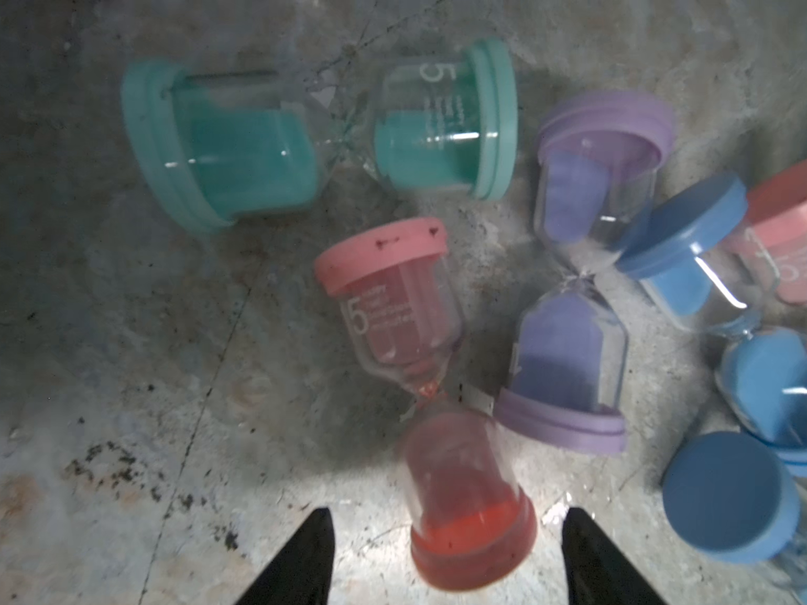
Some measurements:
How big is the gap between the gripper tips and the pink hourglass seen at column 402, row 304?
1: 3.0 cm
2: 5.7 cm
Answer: 2
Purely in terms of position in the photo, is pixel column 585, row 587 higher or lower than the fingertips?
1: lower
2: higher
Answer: 1
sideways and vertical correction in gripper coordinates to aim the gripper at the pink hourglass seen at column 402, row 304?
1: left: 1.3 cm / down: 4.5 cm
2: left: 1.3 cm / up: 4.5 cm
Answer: 2
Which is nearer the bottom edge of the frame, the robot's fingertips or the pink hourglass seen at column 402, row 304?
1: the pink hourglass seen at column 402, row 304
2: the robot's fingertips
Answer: 2
